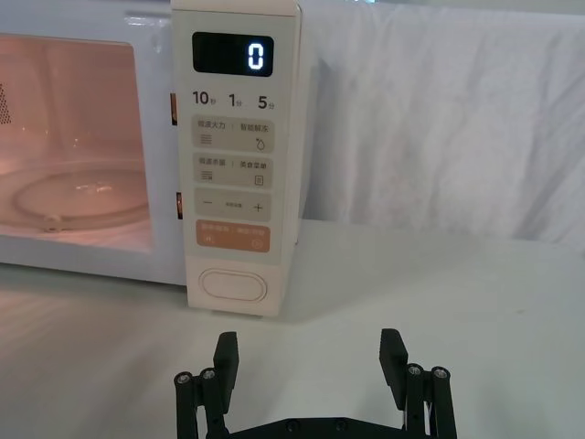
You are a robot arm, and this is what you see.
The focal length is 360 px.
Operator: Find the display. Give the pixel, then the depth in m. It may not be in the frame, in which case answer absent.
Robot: column 258, row 56, 0.227 m
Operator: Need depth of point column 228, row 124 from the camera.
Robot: 0.246 m
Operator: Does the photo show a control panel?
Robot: yes
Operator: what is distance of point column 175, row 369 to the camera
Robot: 0.269 m
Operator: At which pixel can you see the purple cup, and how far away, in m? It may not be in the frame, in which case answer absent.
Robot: absent
